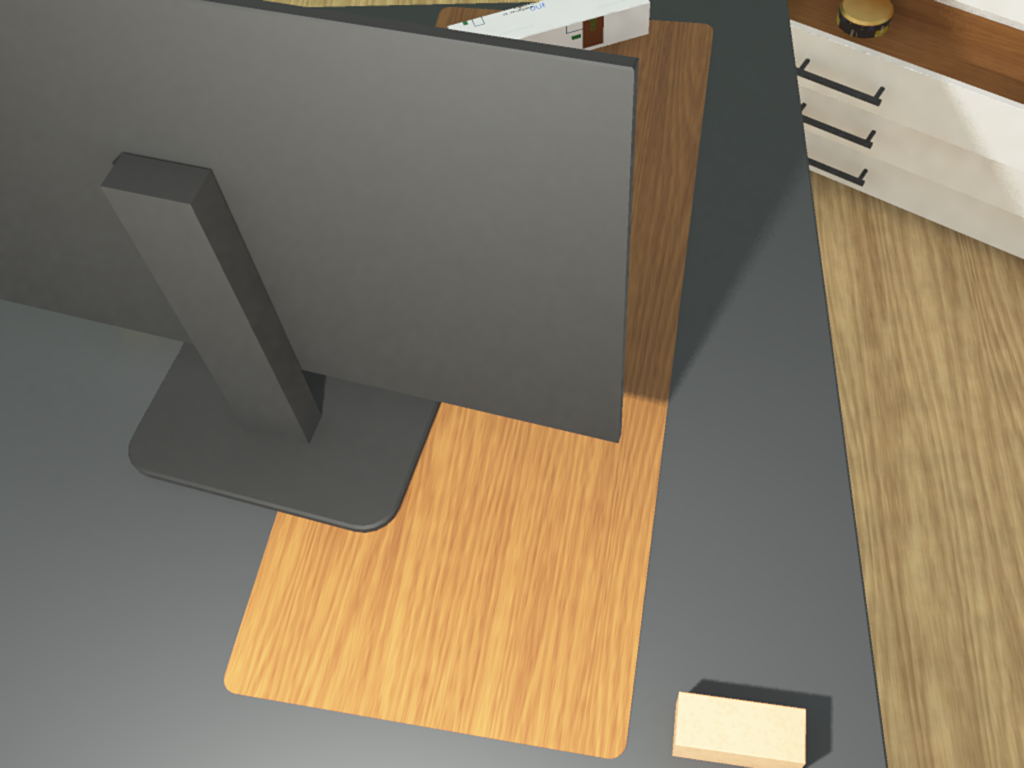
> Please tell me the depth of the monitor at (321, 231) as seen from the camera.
about 58.3 centimeters
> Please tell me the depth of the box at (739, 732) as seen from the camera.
about 63.0 centimeters
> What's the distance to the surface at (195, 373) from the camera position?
about 82.1 centimeters
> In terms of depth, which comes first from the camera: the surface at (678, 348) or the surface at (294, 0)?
the surface at (678, 348)
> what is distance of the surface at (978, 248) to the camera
about 176.6 centimeters
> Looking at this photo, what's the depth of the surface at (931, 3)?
about 167.1 centimeters
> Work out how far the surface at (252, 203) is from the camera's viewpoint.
about 58.0 centimeters
